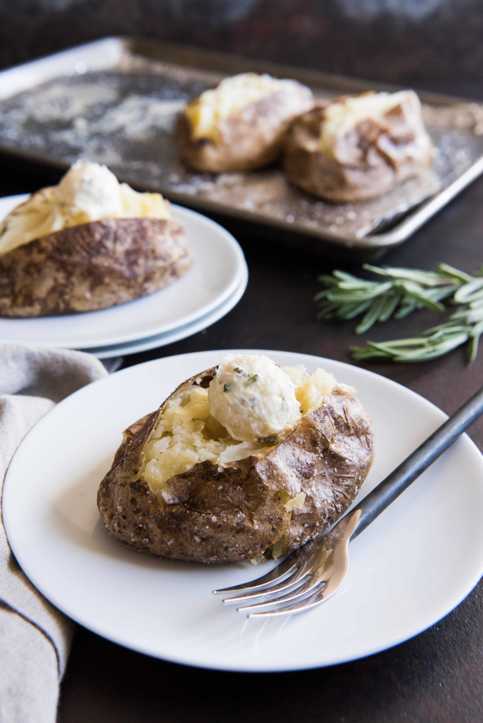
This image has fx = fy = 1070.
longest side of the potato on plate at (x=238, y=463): 115 mm
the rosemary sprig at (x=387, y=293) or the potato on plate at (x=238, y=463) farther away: The rosemary sprig
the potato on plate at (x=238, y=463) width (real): 80 mm
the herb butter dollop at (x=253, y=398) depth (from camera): 426 mm
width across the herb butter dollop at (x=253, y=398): 38 mm
